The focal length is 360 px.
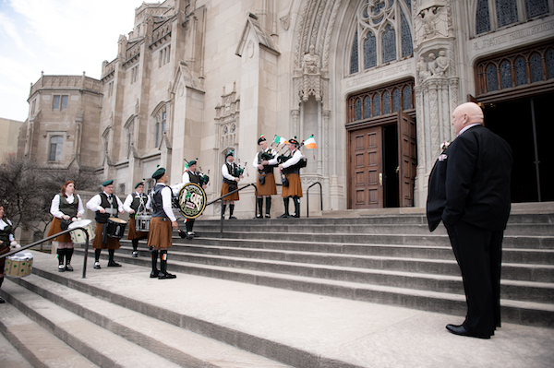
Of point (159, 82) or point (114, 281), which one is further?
point (159, 82)

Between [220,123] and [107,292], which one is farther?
[220,123]

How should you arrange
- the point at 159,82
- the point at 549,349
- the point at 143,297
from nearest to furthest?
the point at 549,349, the point at 143,297, the point at 159,82

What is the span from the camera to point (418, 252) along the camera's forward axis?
5004mm

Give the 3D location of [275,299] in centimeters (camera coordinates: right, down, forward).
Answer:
(-2, 143, 441)

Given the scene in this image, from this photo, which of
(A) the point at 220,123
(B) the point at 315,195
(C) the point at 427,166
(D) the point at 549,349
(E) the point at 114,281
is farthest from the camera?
(A) the point at 220,123

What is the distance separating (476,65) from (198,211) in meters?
8.44

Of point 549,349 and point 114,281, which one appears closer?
point 549,349

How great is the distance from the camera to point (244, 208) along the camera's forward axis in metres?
12.9

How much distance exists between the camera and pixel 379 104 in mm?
12141

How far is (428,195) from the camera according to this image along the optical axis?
332 cm

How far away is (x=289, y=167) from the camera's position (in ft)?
30.4

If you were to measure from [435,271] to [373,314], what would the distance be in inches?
52.0

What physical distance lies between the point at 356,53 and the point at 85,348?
490 inches

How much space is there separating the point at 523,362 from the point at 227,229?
748cm

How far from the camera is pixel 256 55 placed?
13.4 meters

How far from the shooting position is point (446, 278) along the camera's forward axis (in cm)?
409

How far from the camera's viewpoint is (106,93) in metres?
33.6

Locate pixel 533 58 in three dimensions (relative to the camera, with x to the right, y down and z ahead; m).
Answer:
(6.43, -3.15, 8.92)

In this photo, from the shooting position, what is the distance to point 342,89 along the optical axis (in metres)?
13.1

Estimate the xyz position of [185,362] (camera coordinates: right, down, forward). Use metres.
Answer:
(-0.77, 1.51, 2.99)

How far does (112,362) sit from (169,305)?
3.19 feet

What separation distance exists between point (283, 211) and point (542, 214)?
853 centimetres
